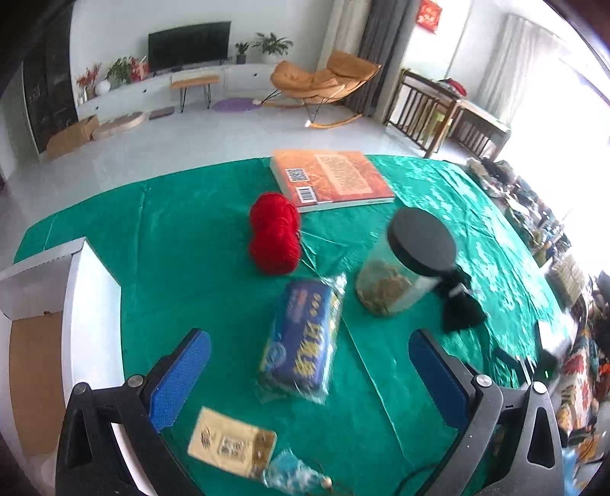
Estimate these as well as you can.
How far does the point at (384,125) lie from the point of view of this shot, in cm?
214.1
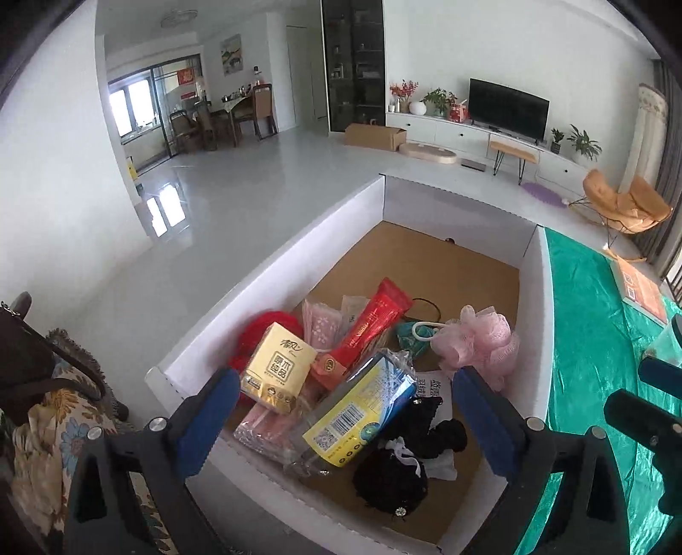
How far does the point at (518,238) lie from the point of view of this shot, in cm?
36.0
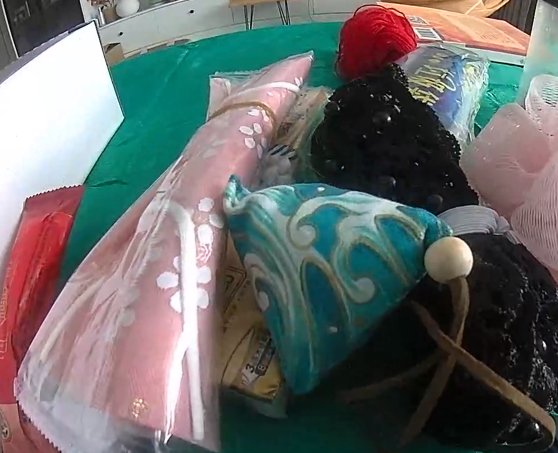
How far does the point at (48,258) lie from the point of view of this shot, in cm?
13.2
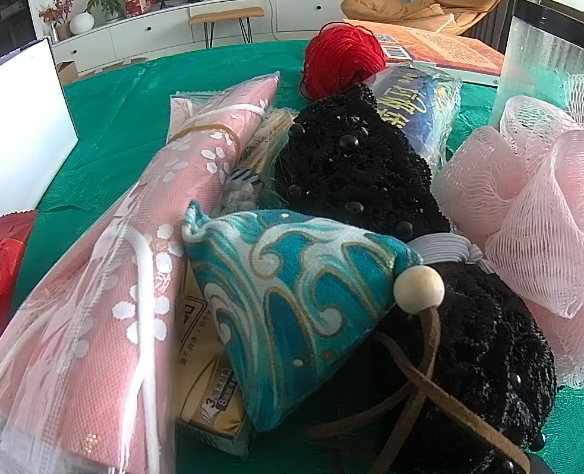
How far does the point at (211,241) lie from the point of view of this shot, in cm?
8.2
